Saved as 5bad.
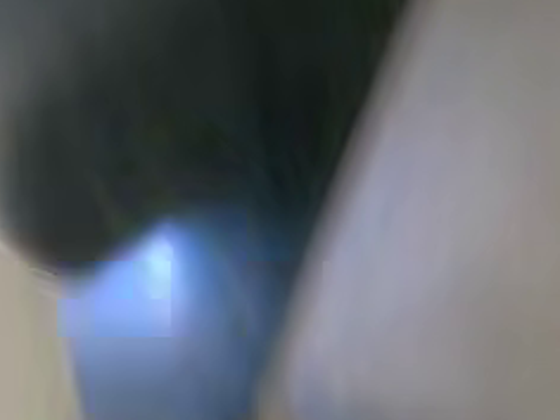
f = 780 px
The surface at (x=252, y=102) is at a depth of 17.3 centimeters.
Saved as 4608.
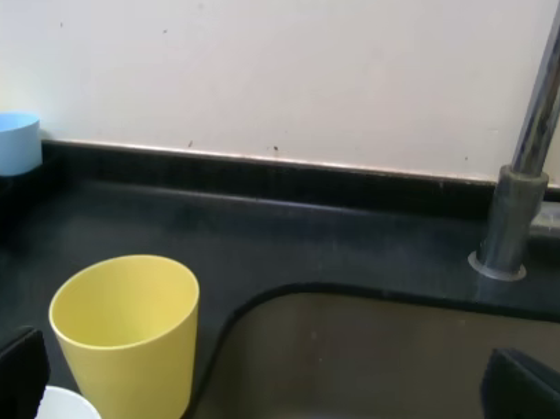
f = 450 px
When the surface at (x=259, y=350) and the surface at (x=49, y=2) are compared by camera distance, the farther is the surface at (x=49, y=2).
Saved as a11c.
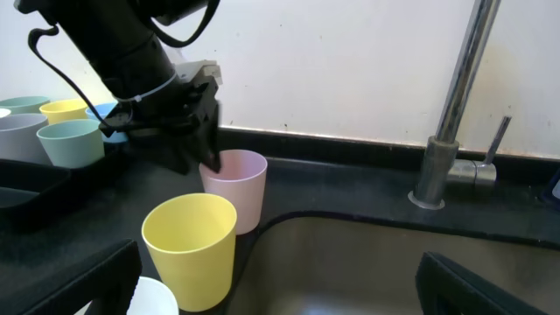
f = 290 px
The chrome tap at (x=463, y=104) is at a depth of 35.1 centimeters.
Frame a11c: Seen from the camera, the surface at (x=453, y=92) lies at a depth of 34.9 centimeters.
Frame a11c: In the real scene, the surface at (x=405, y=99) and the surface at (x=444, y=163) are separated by 13.3 centimeters, point to point.
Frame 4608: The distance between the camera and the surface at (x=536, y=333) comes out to 37.8 centimeters.
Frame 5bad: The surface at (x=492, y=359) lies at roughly 19.4 centimeters from the camera.
